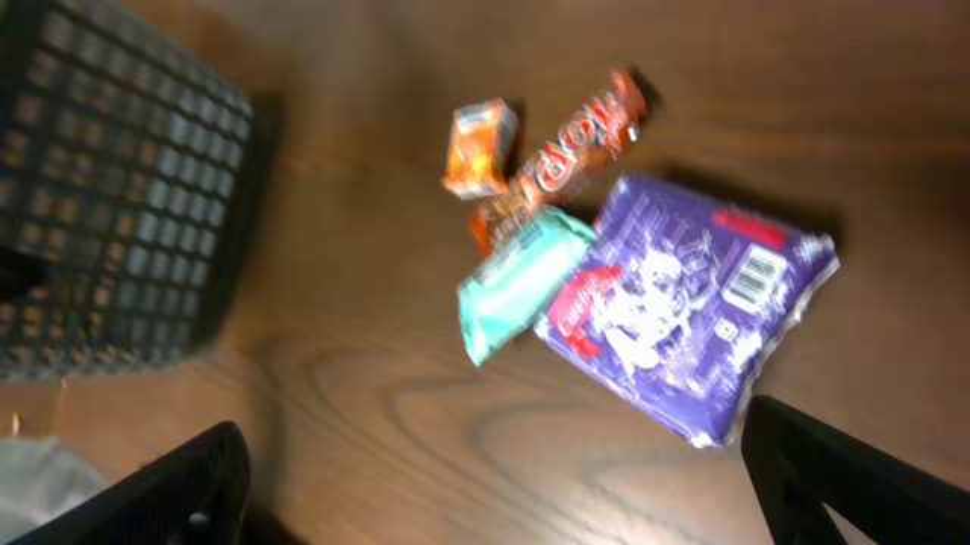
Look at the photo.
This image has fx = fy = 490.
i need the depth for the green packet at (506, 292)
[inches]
It's roughly 13.7 in from the lens.
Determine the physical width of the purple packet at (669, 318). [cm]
The purple packet at (669, 318): about 11.1 cm.
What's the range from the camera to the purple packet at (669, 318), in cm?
27.1 cm or so.
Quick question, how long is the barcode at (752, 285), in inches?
around 1.3 in
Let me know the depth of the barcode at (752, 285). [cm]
About 25.2 cm.
